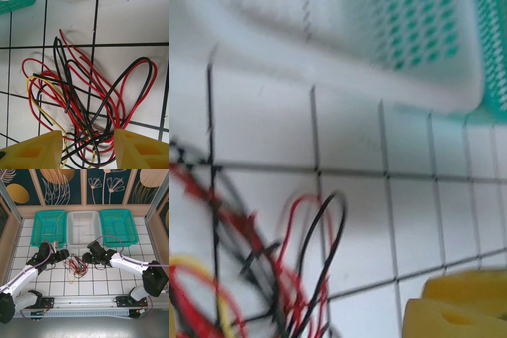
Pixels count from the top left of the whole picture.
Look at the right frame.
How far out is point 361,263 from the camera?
13.83 inches

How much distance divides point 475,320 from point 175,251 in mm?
182

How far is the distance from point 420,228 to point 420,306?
0.357m

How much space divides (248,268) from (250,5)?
18.5cm

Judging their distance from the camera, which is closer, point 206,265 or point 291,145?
point 206,265

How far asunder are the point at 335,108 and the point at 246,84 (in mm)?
97

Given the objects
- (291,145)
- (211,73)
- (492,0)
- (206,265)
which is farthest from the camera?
(492,0)

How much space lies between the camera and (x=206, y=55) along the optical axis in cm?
23.5

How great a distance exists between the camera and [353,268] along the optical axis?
0.342 m

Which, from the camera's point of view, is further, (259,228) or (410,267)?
(410,267)

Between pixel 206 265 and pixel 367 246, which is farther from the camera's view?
pixel 367 246

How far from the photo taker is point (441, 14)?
1.079 ft

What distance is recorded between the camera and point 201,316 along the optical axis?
22.0 centimetres

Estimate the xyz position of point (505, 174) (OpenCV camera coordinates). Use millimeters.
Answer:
(258, 9, 663)

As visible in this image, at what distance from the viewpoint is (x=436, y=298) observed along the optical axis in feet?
0.742

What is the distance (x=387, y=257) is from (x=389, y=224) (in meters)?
0.032

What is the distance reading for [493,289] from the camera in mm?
223

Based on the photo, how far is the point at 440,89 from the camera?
0.870ft

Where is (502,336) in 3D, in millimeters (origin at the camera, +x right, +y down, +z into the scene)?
(29, 30, 76)

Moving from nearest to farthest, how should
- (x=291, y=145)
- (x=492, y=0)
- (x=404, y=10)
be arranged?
(x=291, y=145) < (x=404, y=10) < (x=492, y=0)

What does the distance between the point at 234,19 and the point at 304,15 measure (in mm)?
200

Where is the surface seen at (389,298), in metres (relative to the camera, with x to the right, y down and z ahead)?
(0.047, 0.119, 0.376)

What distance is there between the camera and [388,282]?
378mm
